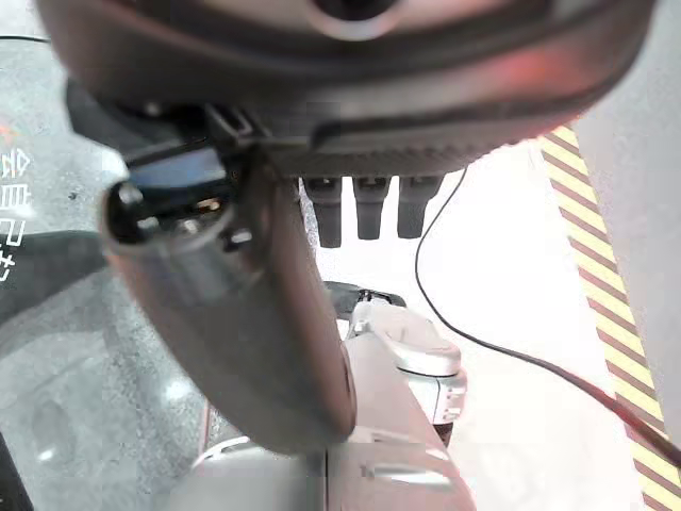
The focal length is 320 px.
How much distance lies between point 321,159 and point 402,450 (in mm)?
95

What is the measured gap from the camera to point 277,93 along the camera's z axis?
0.152ft

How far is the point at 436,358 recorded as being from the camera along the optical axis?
30.3 cm

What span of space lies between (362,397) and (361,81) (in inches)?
4.78

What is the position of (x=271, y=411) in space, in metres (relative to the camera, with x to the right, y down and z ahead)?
(-0.015, 0.033, 0.074)

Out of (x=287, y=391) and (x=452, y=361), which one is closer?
(x=287, y=391)

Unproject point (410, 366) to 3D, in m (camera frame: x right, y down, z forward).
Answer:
(0.066, 0.091, 0.297)

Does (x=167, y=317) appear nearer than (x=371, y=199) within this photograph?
Yes

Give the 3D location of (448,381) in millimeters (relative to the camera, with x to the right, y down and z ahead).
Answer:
(105, 107, 306)

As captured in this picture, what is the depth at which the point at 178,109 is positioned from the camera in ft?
0.159

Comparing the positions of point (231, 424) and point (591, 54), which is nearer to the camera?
point (591, 54)

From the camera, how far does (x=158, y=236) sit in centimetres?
5.3

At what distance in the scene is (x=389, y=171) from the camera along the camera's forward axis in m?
0.070

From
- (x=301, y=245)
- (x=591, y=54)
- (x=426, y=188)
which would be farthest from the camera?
(x=426, y=188)

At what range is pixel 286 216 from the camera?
0.065 m

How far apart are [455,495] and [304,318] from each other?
74 mm

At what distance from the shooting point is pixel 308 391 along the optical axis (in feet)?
0.248

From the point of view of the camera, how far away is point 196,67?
4.3 centimetres

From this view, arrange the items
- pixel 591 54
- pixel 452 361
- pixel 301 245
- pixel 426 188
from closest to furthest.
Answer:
1. pixel 591 54
2. pixel 301 245
3. pixel 426 188
4. pixel 452 361

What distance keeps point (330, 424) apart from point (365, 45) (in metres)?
0.083

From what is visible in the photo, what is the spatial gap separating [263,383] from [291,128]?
0.051m

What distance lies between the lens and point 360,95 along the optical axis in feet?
0.154

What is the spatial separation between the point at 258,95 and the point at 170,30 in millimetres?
12
